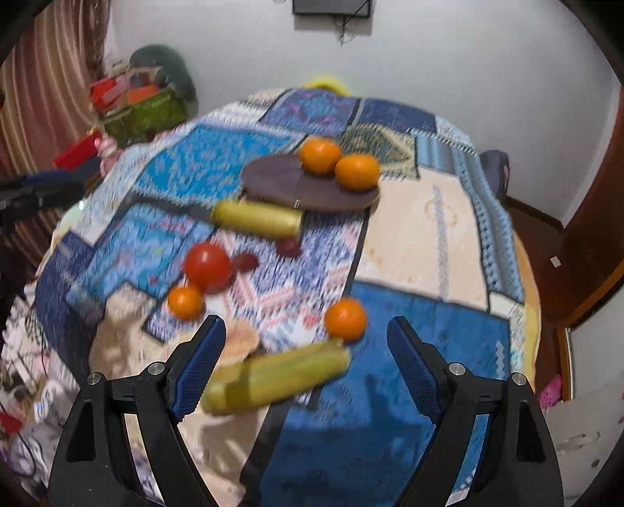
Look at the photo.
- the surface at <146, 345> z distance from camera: 6.9 inches.
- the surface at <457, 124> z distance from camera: 40.9 inches.
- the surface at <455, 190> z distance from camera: 13.5 inches.
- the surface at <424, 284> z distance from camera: 9.2 inches.
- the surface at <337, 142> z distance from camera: 17.4 inches.
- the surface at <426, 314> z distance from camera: 8.4 inches.
